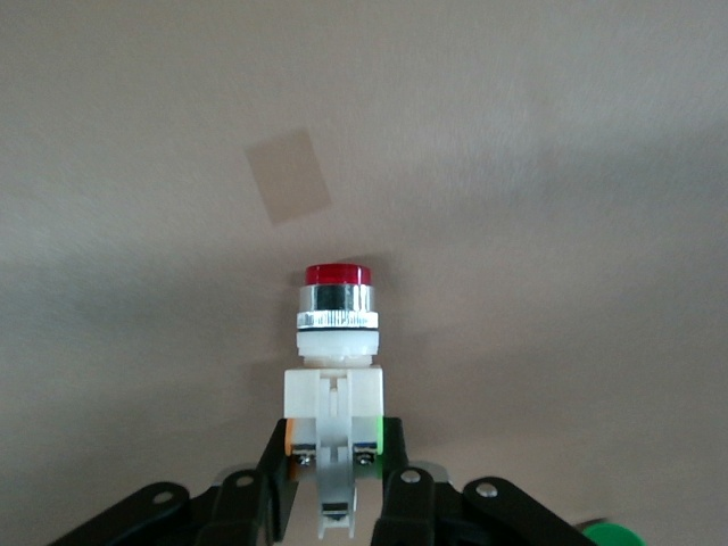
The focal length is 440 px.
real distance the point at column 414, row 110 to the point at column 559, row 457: 15.0cm.
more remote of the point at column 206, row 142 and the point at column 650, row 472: The point at column 650, row 472.
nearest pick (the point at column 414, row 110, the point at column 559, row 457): The point at column 414, row 110.
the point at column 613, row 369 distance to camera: 17.7cm.
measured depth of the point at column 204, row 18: 14.8cm.
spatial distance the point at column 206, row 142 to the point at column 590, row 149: 14.0cm.
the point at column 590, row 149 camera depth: 16.4cm.
